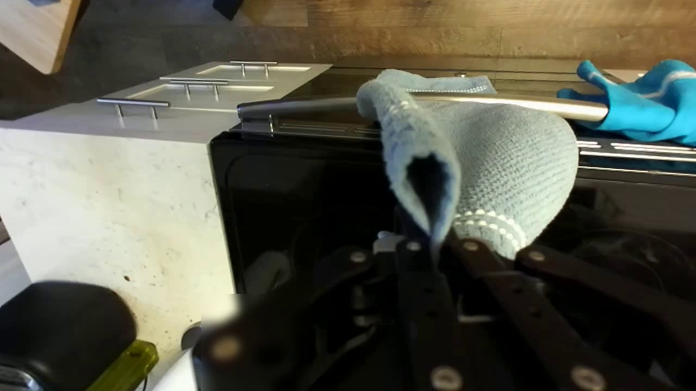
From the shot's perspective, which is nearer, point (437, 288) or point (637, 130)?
point (437, 288)

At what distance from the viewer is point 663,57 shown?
1225 mm

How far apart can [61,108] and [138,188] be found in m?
0.333

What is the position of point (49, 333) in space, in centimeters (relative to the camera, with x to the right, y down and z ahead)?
(-51.6, 23.7, 68.5)

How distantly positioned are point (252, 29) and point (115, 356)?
1.087 metres

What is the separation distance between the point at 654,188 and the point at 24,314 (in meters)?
1.026

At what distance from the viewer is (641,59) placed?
4.069 feet

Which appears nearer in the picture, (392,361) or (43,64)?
(392,361)

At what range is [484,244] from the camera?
0.130m

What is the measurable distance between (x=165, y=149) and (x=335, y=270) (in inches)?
22.77

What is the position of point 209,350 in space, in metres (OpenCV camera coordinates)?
(-0.030, 0.033, 0.084)

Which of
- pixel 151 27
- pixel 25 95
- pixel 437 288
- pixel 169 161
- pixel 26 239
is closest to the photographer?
pixel 437 288

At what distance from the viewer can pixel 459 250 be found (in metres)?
0.127

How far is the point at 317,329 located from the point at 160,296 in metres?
0.777

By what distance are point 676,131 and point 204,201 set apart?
66.7 cm

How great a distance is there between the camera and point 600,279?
110 millimetres

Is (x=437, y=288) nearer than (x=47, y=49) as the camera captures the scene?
Yes

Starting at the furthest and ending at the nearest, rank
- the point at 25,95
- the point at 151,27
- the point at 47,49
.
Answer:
the point at 25,95 → the point at 151,27 → the point at 47,49

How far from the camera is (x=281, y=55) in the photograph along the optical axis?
140.7 centimetres

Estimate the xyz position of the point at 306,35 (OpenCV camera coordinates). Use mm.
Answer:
(-150, -550, 1361)

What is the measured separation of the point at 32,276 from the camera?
83.5 cm

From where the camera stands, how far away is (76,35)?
1.542 m

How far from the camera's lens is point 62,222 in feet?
2.428
